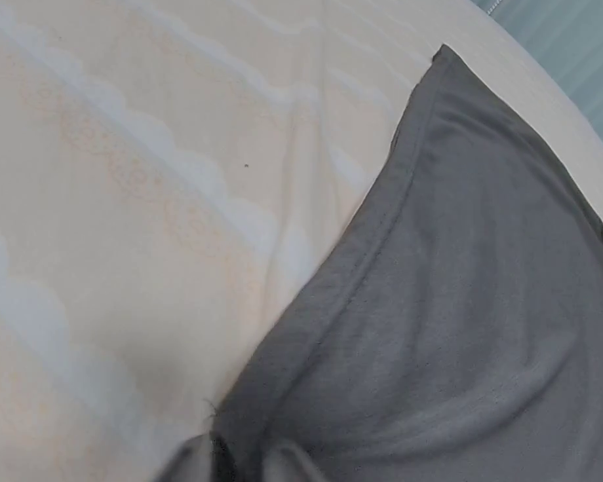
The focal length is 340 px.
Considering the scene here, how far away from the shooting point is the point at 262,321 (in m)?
0.106

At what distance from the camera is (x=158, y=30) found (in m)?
0.157

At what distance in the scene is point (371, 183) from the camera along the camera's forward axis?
0.170 metres

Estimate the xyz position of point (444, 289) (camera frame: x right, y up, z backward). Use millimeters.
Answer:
(61, -20, -143)

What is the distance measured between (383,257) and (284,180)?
51 millimetres

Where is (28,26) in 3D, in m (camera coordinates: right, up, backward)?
(-0.126, 0.109, -0.116)

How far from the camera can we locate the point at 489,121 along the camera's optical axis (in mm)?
287

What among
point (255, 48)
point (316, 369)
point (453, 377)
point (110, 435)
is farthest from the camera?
point (255, 48)

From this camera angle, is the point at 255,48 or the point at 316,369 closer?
the point at 316,369

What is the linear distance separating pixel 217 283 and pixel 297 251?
0.112 feet

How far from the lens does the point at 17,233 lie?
0.264ft

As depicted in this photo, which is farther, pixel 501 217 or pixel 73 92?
pixel 501 217

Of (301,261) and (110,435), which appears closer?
(110,435)

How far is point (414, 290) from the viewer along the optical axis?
13.3 centimetres

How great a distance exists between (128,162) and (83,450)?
0.096m

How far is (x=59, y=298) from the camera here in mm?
80

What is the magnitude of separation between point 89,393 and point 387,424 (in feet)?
0.310

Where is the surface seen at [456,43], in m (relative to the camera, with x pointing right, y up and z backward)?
(0.230, 0.281, -0.444)

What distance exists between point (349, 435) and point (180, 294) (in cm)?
7.0

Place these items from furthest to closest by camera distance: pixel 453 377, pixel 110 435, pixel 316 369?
pixel 453 377 > pixel 316 369 > pixel 110 435

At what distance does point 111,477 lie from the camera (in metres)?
0.068

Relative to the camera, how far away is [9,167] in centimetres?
8.7

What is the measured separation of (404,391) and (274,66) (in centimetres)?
17.5
